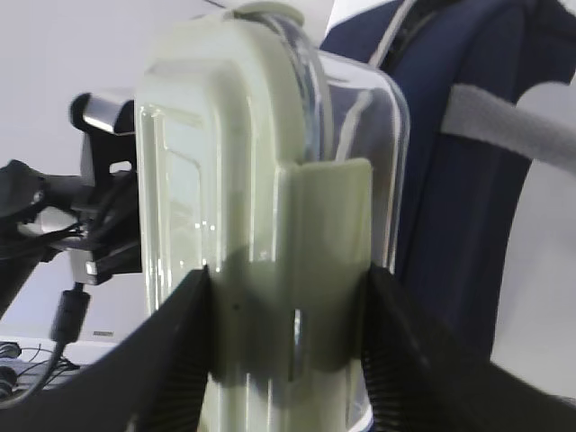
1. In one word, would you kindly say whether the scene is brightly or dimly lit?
Brightly
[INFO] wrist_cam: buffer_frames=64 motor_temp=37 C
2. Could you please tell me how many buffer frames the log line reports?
The log line reports 64 buffer frames.
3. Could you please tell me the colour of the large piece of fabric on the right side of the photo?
Navy blue
4. In terms of distance from the camera, does the surface at column 211, row 200 exceed the surface at column 10, row 67? Return JSON.
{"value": false}
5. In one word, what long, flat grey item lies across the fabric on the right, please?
Strap
6. What's the z-distance of the spot at pixel column 270, row 225 from the camera? (in centimetres) Return JSON.
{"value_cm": 9.3}
